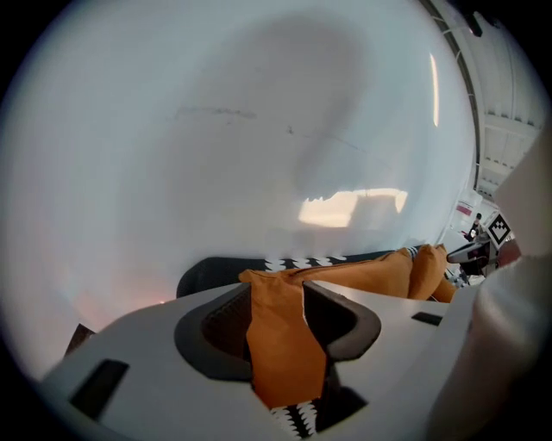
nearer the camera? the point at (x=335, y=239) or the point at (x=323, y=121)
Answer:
point at (x=323, y=121)
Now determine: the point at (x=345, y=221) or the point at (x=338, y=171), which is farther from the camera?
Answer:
point at (x=345, y=221)
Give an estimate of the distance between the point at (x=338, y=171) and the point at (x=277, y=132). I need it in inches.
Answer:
6
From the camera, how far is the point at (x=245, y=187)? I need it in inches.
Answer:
9
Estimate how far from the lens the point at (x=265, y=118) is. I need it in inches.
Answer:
7
